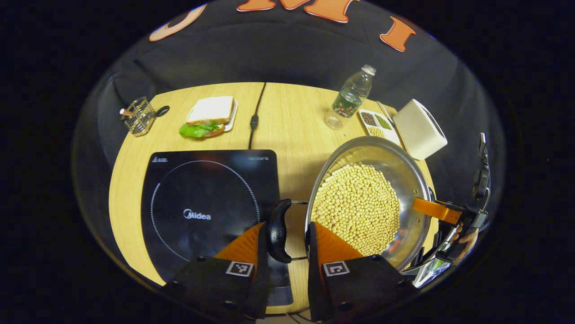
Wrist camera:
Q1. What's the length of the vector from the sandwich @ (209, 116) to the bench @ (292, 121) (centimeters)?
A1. about 20.2 cm

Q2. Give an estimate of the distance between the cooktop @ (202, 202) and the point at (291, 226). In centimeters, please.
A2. about 15.2 cm

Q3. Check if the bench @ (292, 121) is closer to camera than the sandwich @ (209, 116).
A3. no

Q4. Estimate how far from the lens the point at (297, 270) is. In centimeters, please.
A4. about 18.2 cm

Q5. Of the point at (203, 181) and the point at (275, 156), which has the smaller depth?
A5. the point at (203, 181)

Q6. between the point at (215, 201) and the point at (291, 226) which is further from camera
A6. the point at (291, 226)

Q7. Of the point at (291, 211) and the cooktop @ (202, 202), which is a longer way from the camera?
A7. the point at (291, 211)

